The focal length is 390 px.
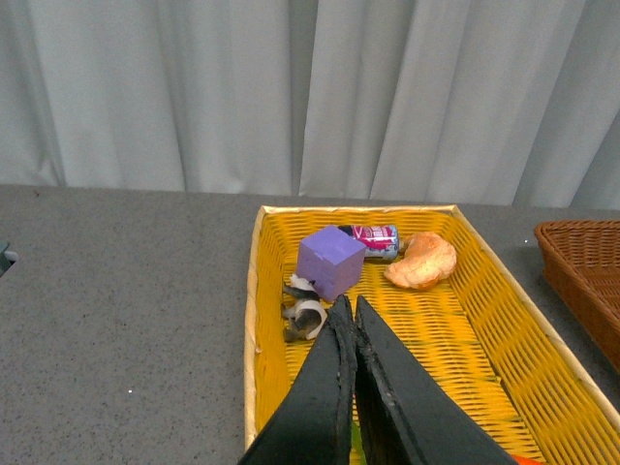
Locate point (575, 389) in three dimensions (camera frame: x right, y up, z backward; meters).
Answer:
(0.221, -0.126, -0.318)

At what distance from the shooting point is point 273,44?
1.737ft

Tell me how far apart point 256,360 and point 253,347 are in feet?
0.04

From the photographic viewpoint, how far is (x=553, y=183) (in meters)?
0.69

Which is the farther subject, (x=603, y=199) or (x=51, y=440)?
(x=603, y=199)

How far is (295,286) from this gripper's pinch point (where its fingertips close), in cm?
33.7

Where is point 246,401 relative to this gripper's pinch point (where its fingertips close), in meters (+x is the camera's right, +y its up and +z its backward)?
(-0.057, -0.102, -0.183)

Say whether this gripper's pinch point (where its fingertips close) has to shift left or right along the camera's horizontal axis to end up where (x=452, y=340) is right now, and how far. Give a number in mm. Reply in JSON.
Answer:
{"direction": "right", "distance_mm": 148}

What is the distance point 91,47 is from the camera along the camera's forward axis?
530 millimetres

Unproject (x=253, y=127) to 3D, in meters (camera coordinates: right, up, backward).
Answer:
(-0.087, 0.172, -0.600)

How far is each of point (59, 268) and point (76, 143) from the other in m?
0.23

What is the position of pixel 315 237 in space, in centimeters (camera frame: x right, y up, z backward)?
(0.7, 0.1, -45.8)

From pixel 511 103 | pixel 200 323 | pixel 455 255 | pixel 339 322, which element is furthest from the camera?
pixel 511 103

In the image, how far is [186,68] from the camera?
566 mm

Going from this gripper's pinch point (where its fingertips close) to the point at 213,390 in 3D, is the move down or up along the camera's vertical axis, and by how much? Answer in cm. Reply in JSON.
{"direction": "down", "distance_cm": 12.5}

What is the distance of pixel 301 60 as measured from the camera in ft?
1.85

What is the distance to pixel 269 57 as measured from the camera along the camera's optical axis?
1.768 feet

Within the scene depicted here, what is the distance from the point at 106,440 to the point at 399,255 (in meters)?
0.39

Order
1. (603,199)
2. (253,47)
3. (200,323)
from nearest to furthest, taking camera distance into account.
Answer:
(200,323) → (253,47) → (603,199)

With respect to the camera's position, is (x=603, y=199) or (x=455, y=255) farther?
(x=603, y=199)

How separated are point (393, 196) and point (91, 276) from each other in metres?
0.48

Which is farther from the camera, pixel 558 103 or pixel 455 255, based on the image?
pixel 558 103

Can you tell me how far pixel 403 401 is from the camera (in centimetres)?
6.5

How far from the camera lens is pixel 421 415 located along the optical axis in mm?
62

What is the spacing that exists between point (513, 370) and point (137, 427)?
1.159ft

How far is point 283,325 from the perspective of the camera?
426 mm

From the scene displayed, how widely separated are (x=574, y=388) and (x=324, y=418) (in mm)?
351
